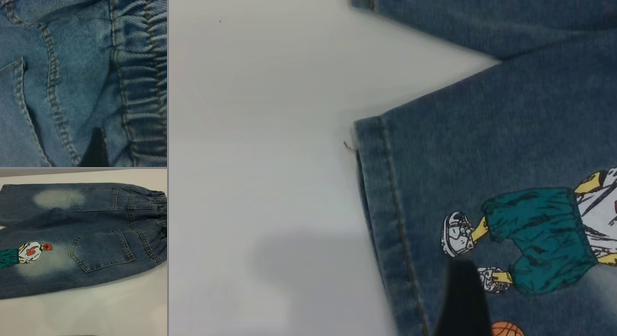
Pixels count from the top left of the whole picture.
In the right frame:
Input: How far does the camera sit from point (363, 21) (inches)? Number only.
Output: 12.6
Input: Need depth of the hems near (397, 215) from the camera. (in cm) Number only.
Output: 28.7
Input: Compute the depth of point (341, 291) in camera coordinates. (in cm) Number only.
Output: 27.9
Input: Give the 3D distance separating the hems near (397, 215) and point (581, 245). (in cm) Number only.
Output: 10.5
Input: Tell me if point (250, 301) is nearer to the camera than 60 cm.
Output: yes
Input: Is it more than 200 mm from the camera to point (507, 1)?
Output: yes
